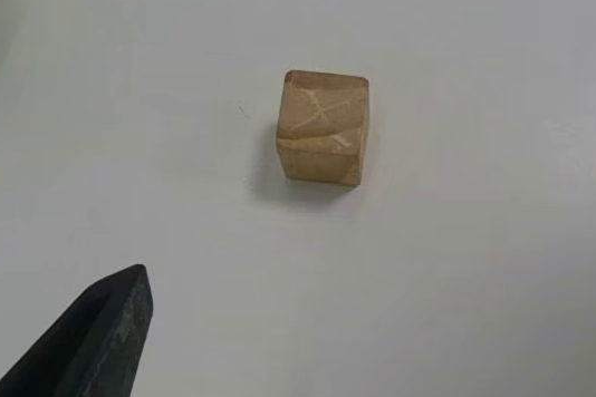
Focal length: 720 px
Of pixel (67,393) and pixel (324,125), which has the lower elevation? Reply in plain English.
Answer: Pixel (324,125) is lower.
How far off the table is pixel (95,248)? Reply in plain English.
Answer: Its height is 0.0 inches.
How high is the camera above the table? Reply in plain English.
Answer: The camera is at 8.8 inches.
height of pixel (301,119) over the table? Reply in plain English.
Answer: Its height is 1.0 inches.
